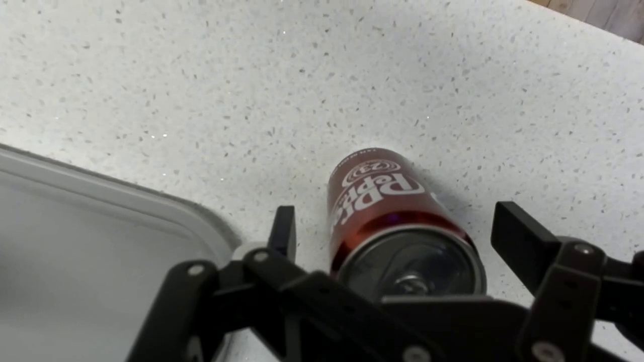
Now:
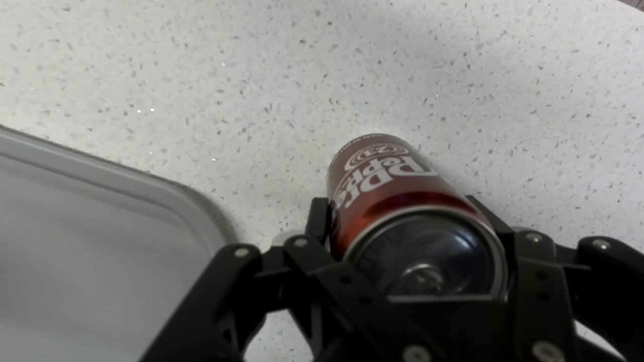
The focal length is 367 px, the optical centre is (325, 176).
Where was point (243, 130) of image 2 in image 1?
[248, 152]
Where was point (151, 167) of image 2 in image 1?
[164, 187]
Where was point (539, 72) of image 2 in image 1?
[523, 94]
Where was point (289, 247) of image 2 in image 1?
on the gripper
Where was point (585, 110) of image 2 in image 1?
[567, 128]
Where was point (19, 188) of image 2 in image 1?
[45, 208]
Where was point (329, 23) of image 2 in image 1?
[325, 53]
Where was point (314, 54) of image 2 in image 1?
[313, 81]
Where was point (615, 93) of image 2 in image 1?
[595, 111]
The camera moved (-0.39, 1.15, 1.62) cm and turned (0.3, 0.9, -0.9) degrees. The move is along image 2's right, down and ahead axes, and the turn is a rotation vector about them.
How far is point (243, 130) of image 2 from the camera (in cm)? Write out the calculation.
In image 1: (248, 152)
Lens distortion: small
With the camera's turn undone = (248, 152) rotated by (-0.3, -0.9, 0.9) degrees = (242, 153)
Disparity in y = 153 − 130 = 23 px
Pixels from centre = 153 − 176 = -23 px
Depth = (focal length × move down − pixels from centre × move ahead) ÷ disparity = (367 × 1.15 − (-23) × 1.62) ÷ 23 = (422.05 − (-37.26)) ÷ 23 = 459.31 ÷ 23 = 20.0 cm
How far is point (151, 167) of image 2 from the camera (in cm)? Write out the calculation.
In image 1: (164, 187)
Lens distortion: small
With the camera's turn undone = (164, 187) rotated by (-0.3, -0.9, 0.9) degrees = (157, 186)
Disparity in y = 186 − 167 = 19 px
Pixels from centre = 186 − 176 = 10 px
Depth = (focal length × move down − pixels from centre × move ahead) ÷ disparity = (367 × 1.15 − 10 × 1.62) ÷ 19 = (422.05 − 16.2) ÷ 19 = 405.85 ÷ 19 = 21.4 cm
